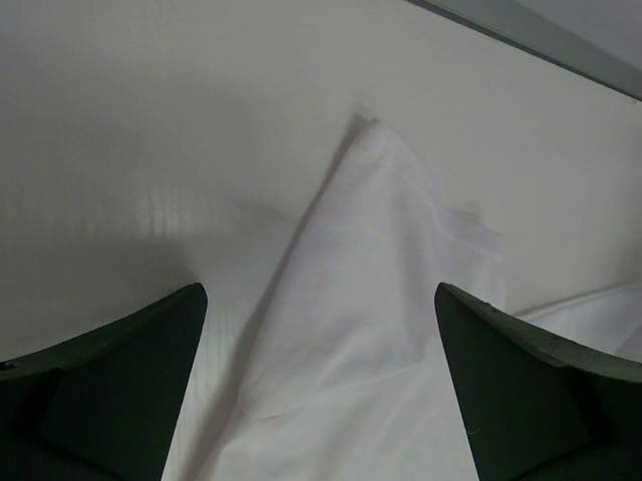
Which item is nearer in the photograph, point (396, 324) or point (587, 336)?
point (396, 324)

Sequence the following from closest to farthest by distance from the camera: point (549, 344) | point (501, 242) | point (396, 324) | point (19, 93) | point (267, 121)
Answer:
point (549, 344) < point (19, 93) < point (267, 121) < point (396, 324) < point (501, 242)

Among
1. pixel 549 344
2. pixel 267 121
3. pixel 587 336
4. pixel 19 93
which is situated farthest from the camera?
pixel 587 336

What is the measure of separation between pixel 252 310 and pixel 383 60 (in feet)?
0.428

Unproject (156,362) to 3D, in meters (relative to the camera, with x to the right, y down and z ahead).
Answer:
(-0.042, 0.031, 0.108)

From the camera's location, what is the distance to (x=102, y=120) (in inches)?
5.11

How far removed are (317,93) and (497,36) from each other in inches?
5.17

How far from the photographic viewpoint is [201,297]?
146mm

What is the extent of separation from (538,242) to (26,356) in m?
0.310

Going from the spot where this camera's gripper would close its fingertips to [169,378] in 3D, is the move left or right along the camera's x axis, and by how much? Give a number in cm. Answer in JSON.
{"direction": "left", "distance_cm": 4.0}

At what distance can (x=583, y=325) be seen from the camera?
1.202 ft

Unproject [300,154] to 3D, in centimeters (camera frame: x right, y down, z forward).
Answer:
(-0.4, -4.1, 16.9)

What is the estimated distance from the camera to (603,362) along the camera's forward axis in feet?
0.239

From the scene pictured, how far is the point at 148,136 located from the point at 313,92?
0.230ft

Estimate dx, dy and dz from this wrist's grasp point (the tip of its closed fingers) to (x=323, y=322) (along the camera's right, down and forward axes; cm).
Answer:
(0.8, 1.8, 4.5)

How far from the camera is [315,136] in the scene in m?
0.171

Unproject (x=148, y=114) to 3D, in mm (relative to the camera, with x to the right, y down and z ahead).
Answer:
(-56, -47, 136)

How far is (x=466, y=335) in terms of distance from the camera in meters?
0.116

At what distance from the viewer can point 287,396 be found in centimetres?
19.3

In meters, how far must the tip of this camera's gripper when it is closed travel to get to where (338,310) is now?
0.053

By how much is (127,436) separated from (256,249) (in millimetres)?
89

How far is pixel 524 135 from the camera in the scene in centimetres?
25.0

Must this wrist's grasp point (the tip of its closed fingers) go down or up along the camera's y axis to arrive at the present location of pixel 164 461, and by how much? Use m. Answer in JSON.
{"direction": "down", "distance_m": 0.044}

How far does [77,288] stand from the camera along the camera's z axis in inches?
5.36

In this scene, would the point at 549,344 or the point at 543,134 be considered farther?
the point at 543,134

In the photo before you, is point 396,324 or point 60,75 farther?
point 396,324

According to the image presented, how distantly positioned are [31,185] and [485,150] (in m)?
0.225
